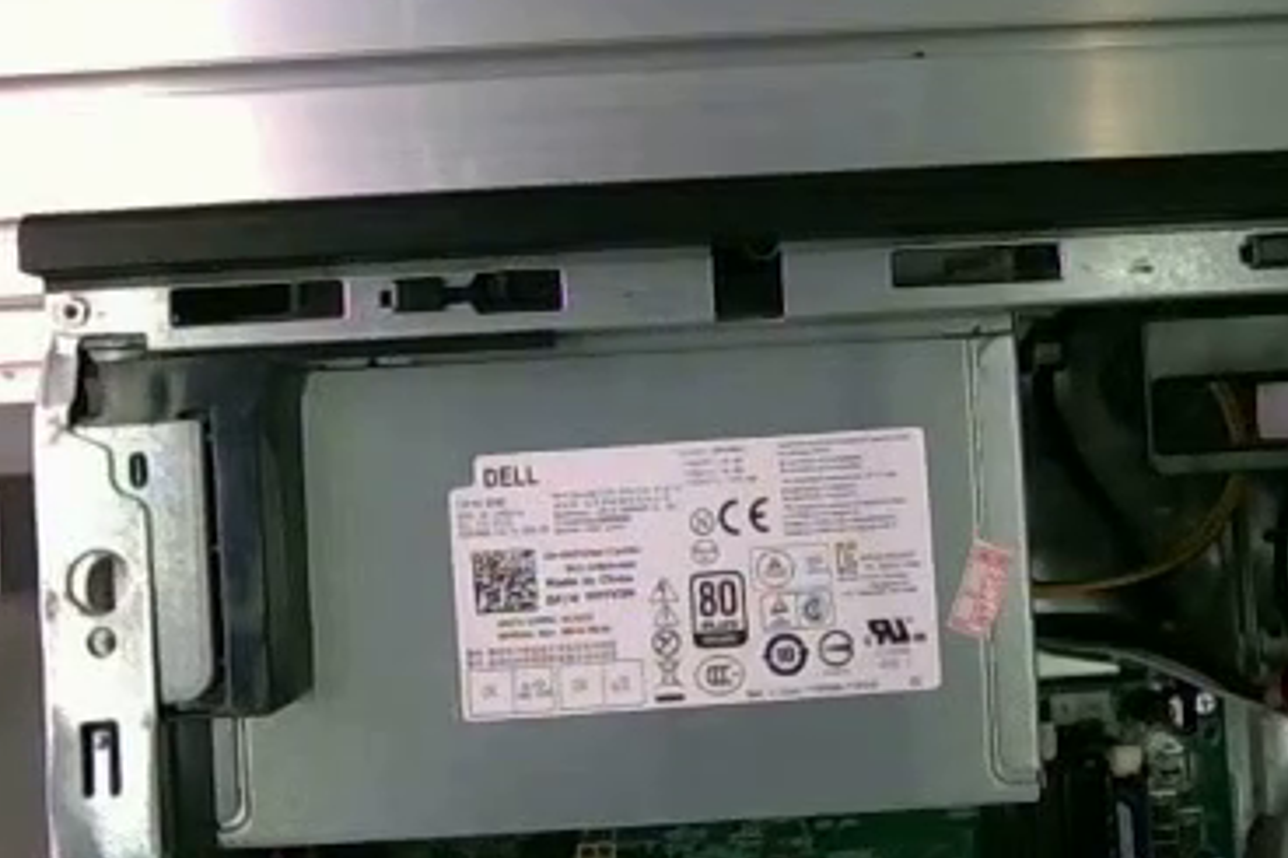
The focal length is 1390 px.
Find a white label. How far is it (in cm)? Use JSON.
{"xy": [750, 569], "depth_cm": 22.3}
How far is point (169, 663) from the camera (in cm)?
20.9
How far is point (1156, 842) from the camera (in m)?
0.355
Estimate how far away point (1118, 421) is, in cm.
37.6
